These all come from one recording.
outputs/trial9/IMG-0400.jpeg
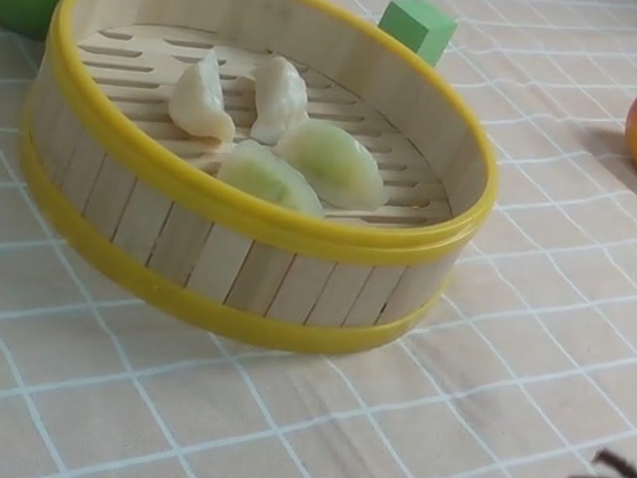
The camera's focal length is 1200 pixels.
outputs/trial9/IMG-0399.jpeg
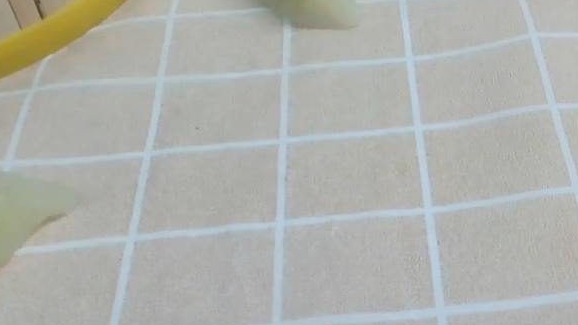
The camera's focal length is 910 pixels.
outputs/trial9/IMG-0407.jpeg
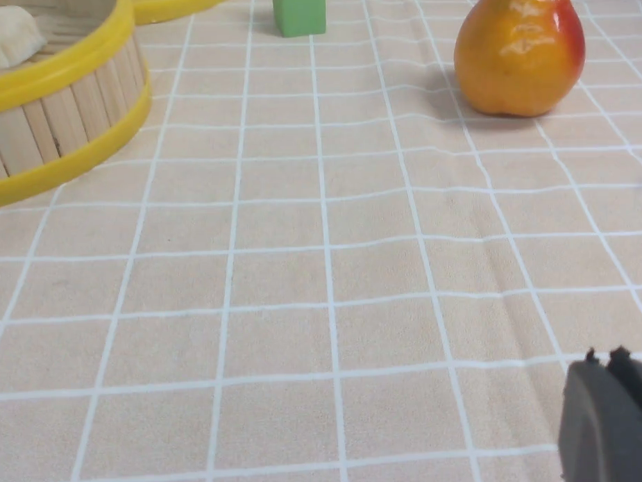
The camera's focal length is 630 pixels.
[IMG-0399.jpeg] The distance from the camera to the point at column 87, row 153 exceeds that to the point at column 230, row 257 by 4.5 centimetres.
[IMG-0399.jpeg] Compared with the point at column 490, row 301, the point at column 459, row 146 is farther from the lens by 4.8 centimetres.
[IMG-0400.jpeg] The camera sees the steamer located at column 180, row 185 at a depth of 48.4 centimetres.
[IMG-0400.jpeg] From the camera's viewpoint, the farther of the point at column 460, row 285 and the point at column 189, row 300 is the point at column 460, row 285.
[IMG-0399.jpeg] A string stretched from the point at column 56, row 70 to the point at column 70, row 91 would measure 1.7 centimetres.
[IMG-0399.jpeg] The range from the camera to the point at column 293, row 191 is 30.9 centimetres.
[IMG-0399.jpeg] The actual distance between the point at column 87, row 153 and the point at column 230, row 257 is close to 7.7 centimetres.
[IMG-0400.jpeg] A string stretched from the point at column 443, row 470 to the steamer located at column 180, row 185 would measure 17.3 centimetres.
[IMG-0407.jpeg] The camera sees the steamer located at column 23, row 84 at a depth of 32.9 centimetres.
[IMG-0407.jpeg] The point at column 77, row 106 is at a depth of 35.6 centimetres.
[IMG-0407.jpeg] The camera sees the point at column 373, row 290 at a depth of 29.8 centimetres.
